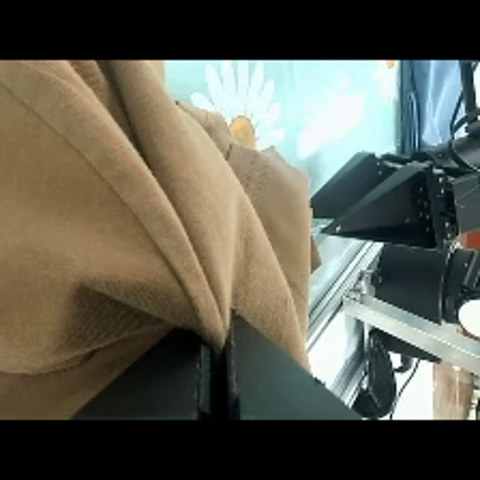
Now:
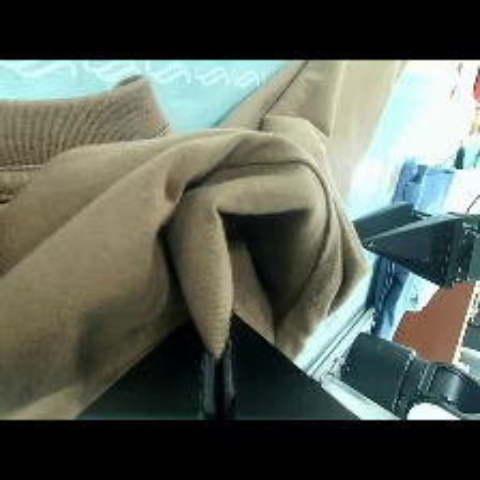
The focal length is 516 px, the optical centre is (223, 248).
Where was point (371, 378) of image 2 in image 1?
[409, 284]
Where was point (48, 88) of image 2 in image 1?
out of view
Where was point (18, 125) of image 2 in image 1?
out of view
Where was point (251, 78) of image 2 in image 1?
out of view
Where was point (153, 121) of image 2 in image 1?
out of view
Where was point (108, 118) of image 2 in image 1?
out of view
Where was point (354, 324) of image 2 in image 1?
hidden
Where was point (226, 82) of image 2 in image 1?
out of view
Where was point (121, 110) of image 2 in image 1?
out of view
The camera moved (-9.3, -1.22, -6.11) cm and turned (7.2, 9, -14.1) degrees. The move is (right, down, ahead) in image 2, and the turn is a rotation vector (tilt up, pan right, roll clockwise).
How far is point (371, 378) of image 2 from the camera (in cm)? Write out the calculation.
Match in image 1: (409, 284)
Lens distortion: small
With the camera's turn undone = (409, 284) rotated by (-7.2, -9, 14.1) degrees = (304, 381)
Shift in x = 304 - 371 = -67 px
Pixels from centre = 304 - 223 = 81 px
Depth = (focal length × move right - pixels from centre × move ahead) / shift = (516 × (-9.3) - 81 × (-6.11)) / (-67) = (-4798.8 - (-494.91)) / (-67) = -4303.89 / (-67) = 64.2 cm
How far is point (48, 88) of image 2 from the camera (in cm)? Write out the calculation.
Match in image 1: out of view, so can't triangulate
Depth by eye ≈ 17.6 cm
